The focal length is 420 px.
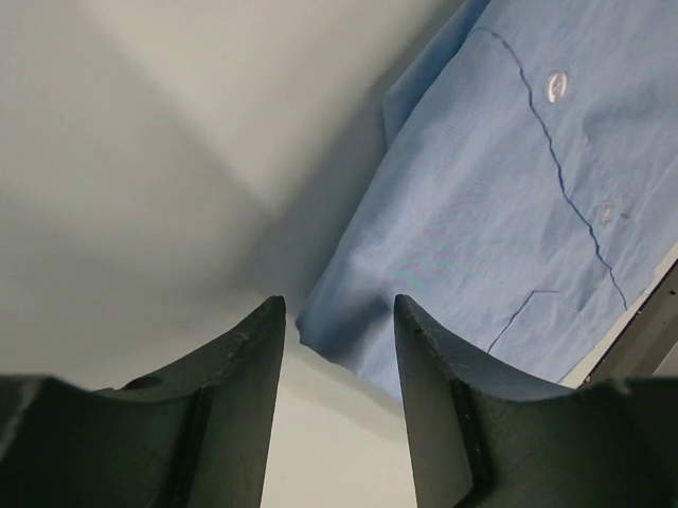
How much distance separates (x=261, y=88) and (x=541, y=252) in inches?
5.80

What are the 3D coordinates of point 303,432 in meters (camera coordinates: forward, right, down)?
(0.200, -0.017, 0.086)

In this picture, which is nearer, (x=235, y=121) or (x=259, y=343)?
(x=259, y=343)

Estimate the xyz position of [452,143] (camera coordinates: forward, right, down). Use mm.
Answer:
(152, 42, -40)

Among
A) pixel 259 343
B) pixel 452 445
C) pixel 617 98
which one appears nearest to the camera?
pixel 452 445

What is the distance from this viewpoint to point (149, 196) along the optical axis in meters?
0.130

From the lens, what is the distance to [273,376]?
0.417 ft

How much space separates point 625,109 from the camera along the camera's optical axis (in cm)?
20.6

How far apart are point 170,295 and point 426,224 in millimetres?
96

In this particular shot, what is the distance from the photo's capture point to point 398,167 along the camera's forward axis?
146 millimetres

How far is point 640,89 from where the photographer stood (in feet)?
0.683

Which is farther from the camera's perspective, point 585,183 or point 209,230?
point 585,183

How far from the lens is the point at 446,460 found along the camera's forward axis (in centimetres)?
7.7

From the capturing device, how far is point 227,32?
12.6 centimetres

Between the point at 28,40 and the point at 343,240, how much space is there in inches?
4.00

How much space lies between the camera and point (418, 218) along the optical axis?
154mm

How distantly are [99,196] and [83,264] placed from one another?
2.2cm
